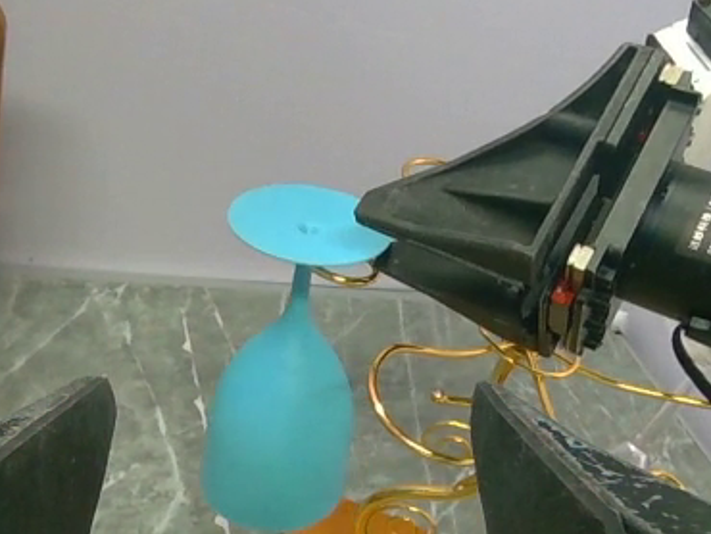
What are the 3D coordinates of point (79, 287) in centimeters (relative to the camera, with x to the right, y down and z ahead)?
(-27.7, 2.0, 74.3)

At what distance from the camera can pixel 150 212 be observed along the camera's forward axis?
758 mm

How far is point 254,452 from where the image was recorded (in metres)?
0.378

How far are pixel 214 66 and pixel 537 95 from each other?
0.336 metres

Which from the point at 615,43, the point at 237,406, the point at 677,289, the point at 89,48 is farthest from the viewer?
the point at 615,43

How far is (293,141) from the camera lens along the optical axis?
0.750 m

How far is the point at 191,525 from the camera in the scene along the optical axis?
582 mm

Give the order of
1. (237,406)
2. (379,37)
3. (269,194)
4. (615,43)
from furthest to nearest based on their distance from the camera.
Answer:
(615,43)
(379,37)
(237,406)
(269,194)

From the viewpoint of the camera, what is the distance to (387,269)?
0.337 meters

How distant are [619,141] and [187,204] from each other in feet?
1.847

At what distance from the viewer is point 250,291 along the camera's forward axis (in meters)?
0.832

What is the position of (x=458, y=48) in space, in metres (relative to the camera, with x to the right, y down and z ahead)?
(0.097, -0.208, 0.735)

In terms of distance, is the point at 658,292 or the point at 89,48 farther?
the point at 89,48

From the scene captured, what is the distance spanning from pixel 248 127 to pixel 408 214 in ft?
1.515

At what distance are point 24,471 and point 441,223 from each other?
0.676 feet

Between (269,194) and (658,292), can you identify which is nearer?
(658,292)

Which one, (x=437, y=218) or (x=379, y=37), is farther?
(x=379, y=37)

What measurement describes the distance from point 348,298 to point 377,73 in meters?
0.272

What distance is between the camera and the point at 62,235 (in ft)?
2.452

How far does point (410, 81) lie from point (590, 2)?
0.614 feet

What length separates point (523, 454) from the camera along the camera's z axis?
0.118 metres

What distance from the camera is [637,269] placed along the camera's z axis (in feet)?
0.910

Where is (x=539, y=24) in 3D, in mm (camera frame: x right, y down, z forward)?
(175, -232, 741)
